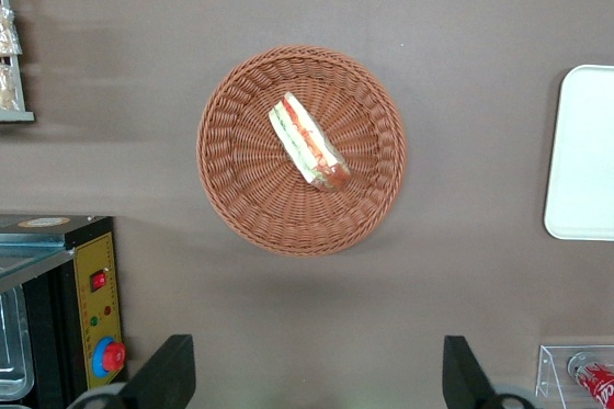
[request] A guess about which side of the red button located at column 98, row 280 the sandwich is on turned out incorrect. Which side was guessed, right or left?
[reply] left
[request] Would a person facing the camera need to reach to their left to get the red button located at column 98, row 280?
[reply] no
